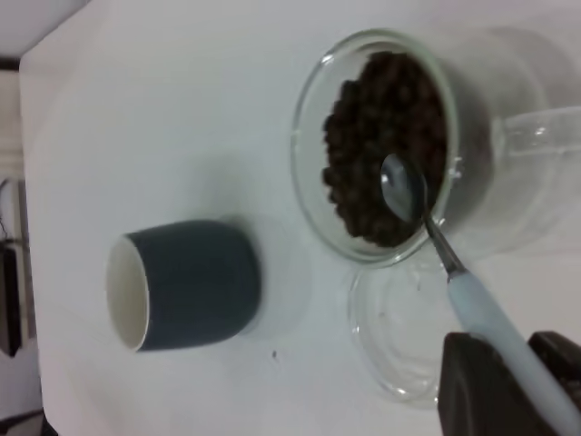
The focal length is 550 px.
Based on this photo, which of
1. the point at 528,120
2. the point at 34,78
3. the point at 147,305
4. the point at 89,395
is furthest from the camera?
the point at 34,78

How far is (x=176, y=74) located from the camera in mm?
476

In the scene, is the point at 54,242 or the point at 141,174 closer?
the point at 141,174

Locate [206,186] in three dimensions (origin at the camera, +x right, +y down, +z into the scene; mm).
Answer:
(-64, -30, 450)

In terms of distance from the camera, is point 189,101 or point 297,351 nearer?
point 297,351

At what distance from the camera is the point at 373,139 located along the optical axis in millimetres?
225

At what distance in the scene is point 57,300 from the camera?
801 millimetres

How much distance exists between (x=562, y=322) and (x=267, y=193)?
0.689 feet

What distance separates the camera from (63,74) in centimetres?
71.0

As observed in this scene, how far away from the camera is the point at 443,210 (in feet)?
0.670

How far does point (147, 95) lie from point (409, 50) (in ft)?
1.203

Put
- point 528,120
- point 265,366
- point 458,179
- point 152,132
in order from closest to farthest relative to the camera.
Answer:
point 458,179
point 528,120
point 265,366
point 152,132

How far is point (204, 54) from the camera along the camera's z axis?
1.442 ft

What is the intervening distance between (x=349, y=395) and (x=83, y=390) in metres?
0.521

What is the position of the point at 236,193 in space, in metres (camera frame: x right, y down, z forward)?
(-0.037, -0.023, 0.417)

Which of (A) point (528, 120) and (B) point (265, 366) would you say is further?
(B) point (265, 366)

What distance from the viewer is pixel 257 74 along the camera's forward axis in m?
0.387

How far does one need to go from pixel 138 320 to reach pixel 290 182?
0.472ft

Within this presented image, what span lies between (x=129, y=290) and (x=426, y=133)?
26.1 cm

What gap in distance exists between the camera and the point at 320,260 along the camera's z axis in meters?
0.346

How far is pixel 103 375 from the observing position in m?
0.673

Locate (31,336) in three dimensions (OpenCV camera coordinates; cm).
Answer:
(-60.1, 26.8, 131.8)

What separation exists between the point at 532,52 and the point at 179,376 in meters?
0.406
